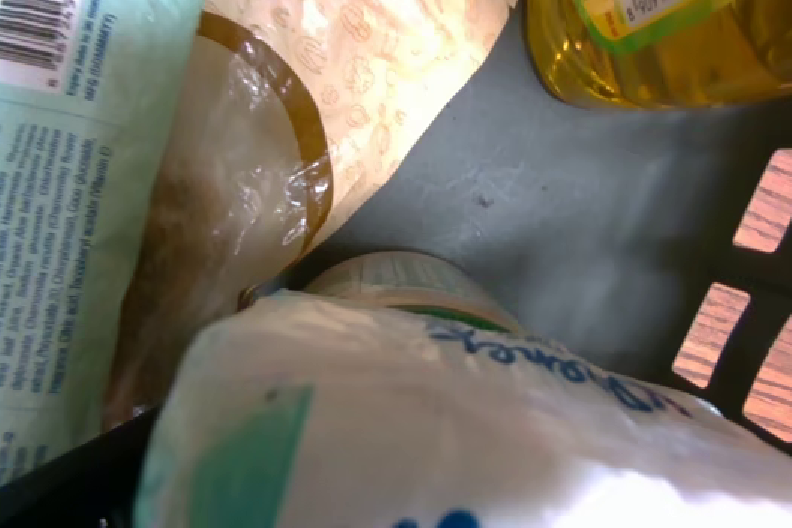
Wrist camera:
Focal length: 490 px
Horizontally speaking, is the pale green packet at column 66, row 56 right of the tool tip? Return a boolean. -> false
How far from the tips of my gripper is the barcode at column 36, row 12? Reply in plain English. -> It measures 9.5cm.
Please tell me if, in the camera image, the end effector must shift up or down to be aimed at the pale green packet at column 66, row 56. Reply in plain English. -> Should be up.
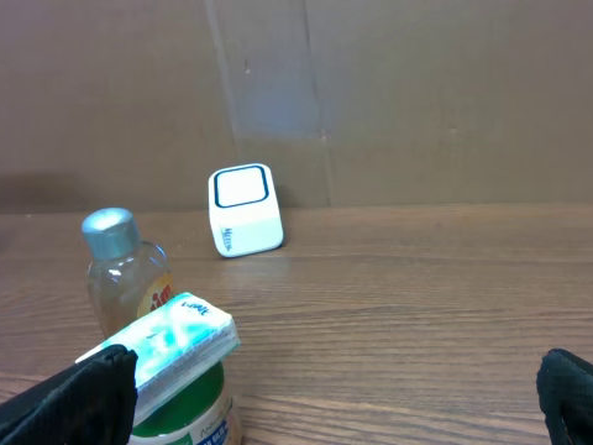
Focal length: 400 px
Horizontally speaking, is the silver cap at column 110, row 230 right of the tool tip? Return a boolean. -> false
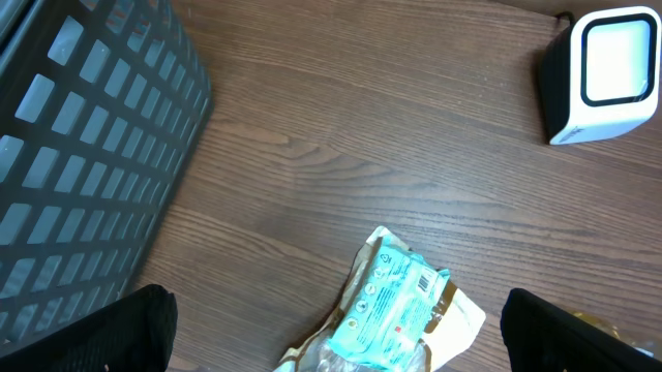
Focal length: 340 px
Horizontally speaking, is the snack packet at column 405, row 320 right of the tool tip? Return a boolean. -> true
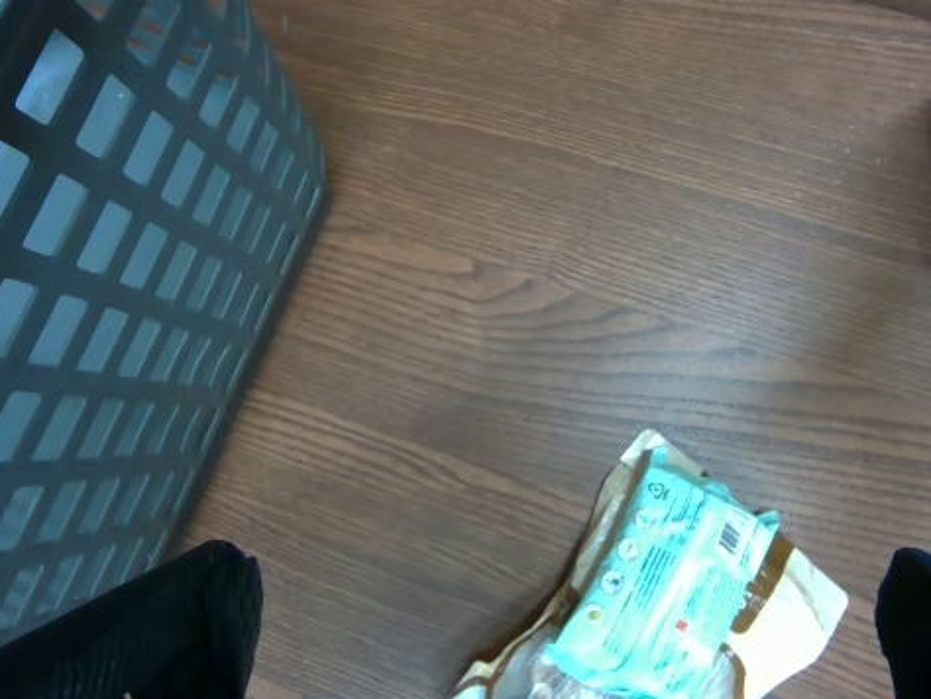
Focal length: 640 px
Horizontally speaking, is the snack packet at column 696, row 609 right of the tool tip? Return a boolean. -> true
